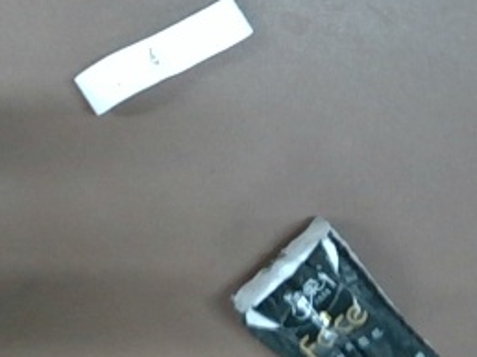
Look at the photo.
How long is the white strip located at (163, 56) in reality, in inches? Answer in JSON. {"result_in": 2.9}
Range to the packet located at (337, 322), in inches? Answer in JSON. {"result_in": 11.1}
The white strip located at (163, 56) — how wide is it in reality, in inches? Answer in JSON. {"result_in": 0.7}
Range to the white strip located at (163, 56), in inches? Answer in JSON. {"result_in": 11.4}
